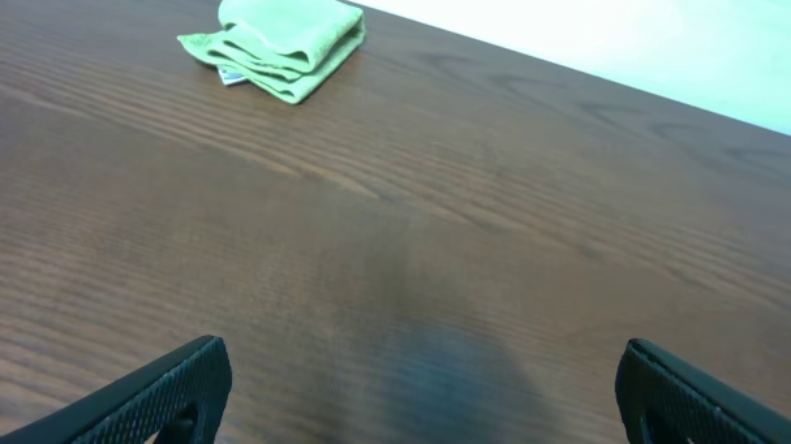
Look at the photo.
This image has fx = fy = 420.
Seen from the wrist camera, the green cloth @ (291, 34) is offset from the fingertips by 12 centimetres left.
In the wrist view, the vertical jog that puts the tool tip in line with the green cloth @ (291, 34) is 5 centimetres up.
Ignoring sideways offset, the green cloth @ (291, 34) is ahead of the fingertips along the tool axis by 35 centimetres.
